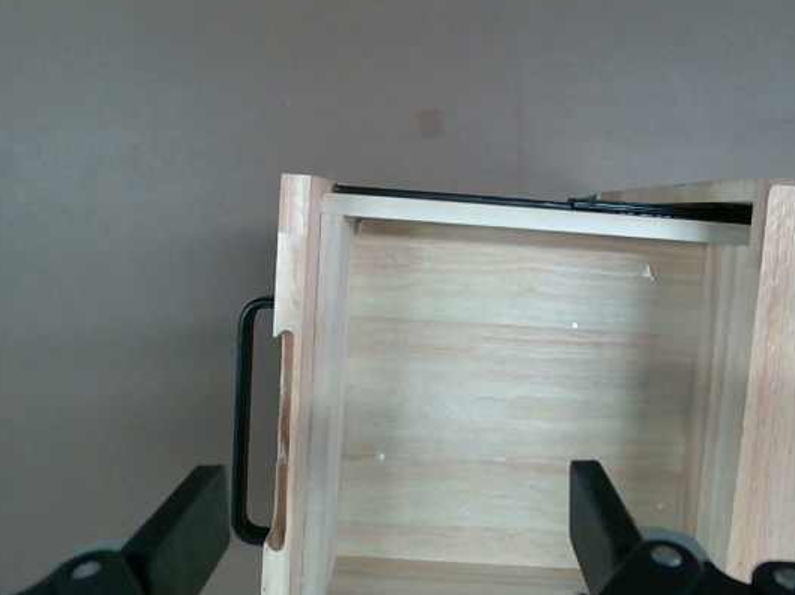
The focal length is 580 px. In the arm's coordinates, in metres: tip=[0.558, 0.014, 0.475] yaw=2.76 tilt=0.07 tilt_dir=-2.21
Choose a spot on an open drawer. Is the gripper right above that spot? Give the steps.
Open drawer: pixel (516, 415)
Going straight down, the gripper lands at: (412, 297)
Error right in the picture: about 0.075 m
Error up in the picture: about -0.091 m
Picture right, in the arm's axes = (cos(yaw), sin(yaw)) = (cos(2.76), sin(2.76)) = (-0.928, 0.372)
Picture up, in the arm's axes = (-sin(yaw), cos(yaw)) = (-0.372, -0.928)
Move = error right * picture right + error up * picture up = 0.075 * (-0.928, 0.372) + (-0.091) * (-0.372, -0.928) = (-0.036, 0.112) m
New position = tip + move = (0.558, 0.014) + (-0.036, 0.112) = (0.522, 0.126) m
Length of the move = sqrt((-0.036)^2 + 0.112^2) = 0.118 m
Lined up (within 0.02 m)? 0.118 >= 0.02, so no
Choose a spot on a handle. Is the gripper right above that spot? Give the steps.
Handle: pixel (242, 421)
Going straight down, the gripper lands at: (412, 297)
Error right in the picture: about -0.114 m
Error up in the picture: about -0.075 m
Picture right, in the arm's axes = (cos(yaw), sin(yaw)) = (cos(2.76), sin(2.76)) = (-0.928, 0.372)
Picture up, in the arm's axes = (-sin(yaw), cos(yaw)) = (-0.372, -0.928)
Move = error right * picture right + error up * picture up = -0.114 * (-0.928, 0.372) + (-0.075) * (-0.372, -0.928) = (0.134, 0.027) m
New position = tip + move = (0.558, 0.014) + (0.134, 0.027) = (0.692, 0.041) m
Length of the move = sqrt(0.134^2 + 0.027^2) = 0.137 m
Lined up (within 0.02 m)? 0.137 >= 0.02, so no
